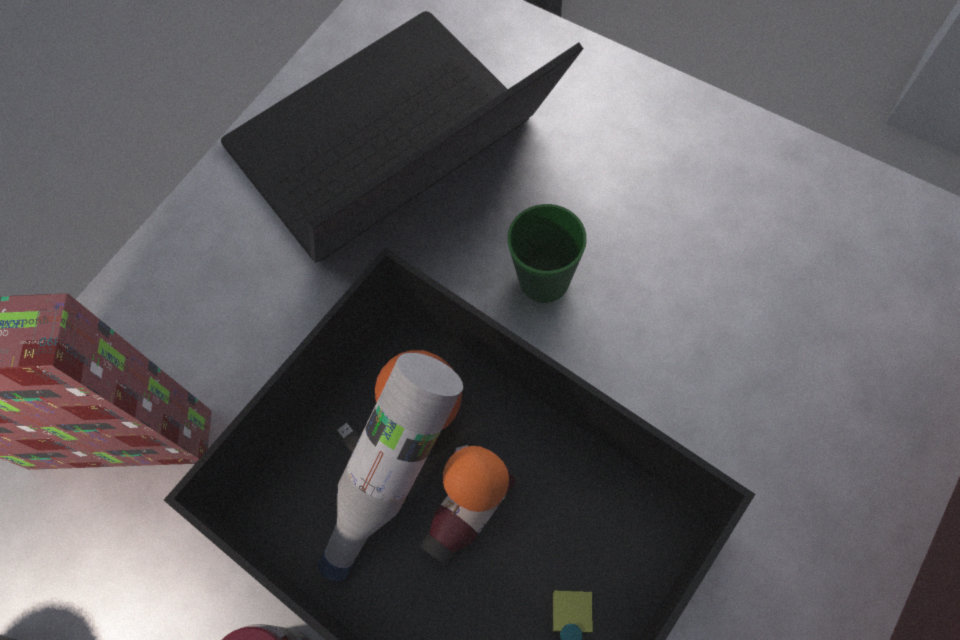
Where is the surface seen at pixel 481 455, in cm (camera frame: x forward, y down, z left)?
(71.1, 11.9, -0.1)

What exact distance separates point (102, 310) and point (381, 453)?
42.3 centimetres

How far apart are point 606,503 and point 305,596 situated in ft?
0.973

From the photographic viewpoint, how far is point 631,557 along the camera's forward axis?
76.6cm

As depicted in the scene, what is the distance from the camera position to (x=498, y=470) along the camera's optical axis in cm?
70.9

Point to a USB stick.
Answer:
(349, 437)

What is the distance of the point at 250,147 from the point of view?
96.2cm

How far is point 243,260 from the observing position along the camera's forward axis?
0.916 metres

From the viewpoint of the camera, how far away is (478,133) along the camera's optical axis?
82.6 cm

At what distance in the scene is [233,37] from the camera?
7.147ft

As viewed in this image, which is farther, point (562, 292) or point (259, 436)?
point (562, 292)

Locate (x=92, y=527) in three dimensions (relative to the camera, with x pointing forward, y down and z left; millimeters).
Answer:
(805, 207, 386)

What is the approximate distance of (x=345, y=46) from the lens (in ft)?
3.383

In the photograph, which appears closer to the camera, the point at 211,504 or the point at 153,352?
the point at 211,504

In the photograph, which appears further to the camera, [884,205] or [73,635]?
[884,205]

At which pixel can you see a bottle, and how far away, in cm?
(389, 455), 67.6 cm

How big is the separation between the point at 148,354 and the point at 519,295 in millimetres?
408

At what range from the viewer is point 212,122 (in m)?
2.071

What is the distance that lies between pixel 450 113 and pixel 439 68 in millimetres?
70
